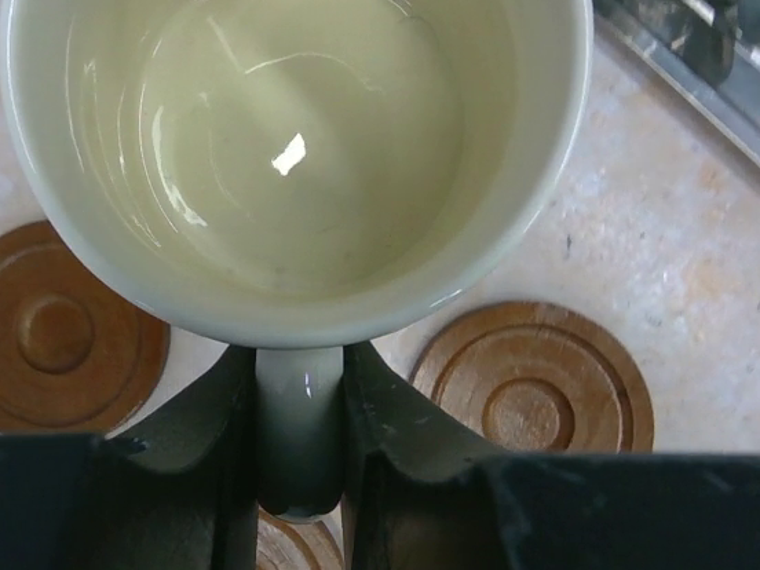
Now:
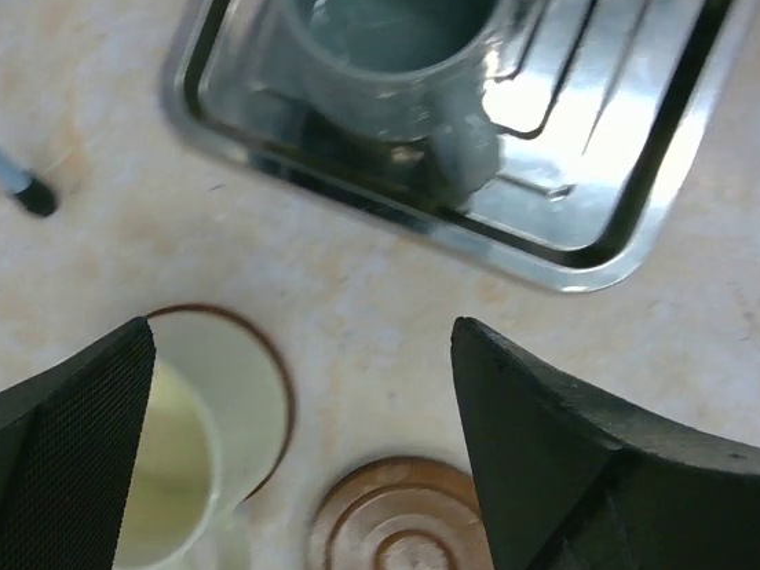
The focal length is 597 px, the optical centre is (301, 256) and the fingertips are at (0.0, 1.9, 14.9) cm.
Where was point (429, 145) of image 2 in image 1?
out of view
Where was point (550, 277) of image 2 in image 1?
out of view
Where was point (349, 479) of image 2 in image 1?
[491, 309]
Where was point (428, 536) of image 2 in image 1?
[551, 389]
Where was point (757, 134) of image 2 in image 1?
out of view
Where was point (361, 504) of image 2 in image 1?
[498, 335]
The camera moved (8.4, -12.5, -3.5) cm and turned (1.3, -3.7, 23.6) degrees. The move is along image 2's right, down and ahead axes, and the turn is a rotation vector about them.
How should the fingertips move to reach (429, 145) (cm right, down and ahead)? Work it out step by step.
Match in image 1: out of view, so can't triangulate
Estimated depth: about 29.5 cm
Right of the camera = (x - centre x) * depth / focal length = (429 - 301) * 29.5 / 597 = 6.3 cm
Down from the camera = (y - centre y) * depth / focal length = (145 - 256) * 29.5 / 597 = -5.5 cm
Offset = (right, down, depth) - fingertips = (6.3, -5.5, 29.5) - (0.0, 1.9, 14.9) = (6.3, -7.4, 14.6) cm
Would the fingertips close on that exact spot? no
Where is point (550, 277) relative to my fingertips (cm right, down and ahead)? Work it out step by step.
Match in image 1: out of view, so can't triangulate
Estimated depth: about 28.2 cm
Right of the camera = (x - centre x) * depth / focal length = (550 - 301) * 28.2 / 597 = 11.8 cm
Down from the camera = (y - centre y) * depth / focal length = (277 - 256) * 28.2 / 597 = 1.0 cm
Offset = (right, down, depth) - fingertips = (11.8, 1.0, 28.2) - (0.0, 1.9, 14.9) = (11.8, -0.9, 13.3) cm
Would the fingertips close on that exact spot? no
